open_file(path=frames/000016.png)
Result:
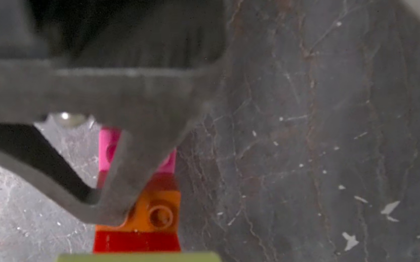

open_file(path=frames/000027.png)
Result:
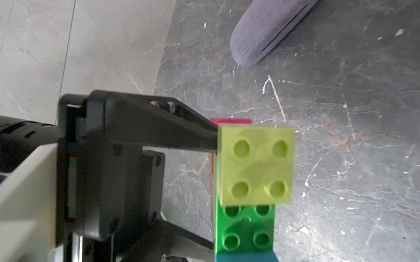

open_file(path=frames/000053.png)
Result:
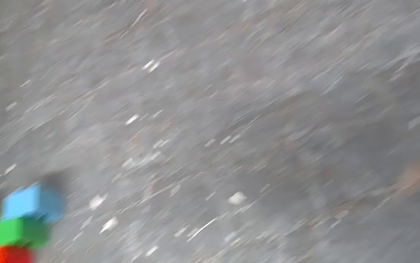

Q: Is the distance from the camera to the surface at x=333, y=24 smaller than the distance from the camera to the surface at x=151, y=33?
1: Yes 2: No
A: 1: Yes
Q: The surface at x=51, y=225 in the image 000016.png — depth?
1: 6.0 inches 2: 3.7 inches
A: 1: 6.0 inches
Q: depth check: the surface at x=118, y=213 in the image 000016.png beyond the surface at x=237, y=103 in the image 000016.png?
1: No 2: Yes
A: 1: No
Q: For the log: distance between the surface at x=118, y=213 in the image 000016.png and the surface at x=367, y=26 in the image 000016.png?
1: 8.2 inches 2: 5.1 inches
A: 2: 5.1 inches
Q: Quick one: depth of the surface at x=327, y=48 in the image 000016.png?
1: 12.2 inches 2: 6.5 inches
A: 2: 6.5 inches
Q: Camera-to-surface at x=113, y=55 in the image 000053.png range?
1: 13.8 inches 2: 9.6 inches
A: 1: 13.8 inches
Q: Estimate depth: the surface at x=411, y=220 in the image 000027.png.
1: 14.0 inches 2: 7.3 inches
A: 2: 7.3 inches
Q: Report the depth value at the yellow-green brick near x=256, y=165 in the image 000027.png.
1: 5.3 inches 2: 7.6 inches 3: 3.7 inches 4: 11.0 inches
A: 3: 3.7 inches
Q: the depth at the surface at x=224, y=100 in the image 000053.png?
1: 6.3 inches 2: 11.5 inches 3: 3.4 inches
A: 2: 11.5 inches
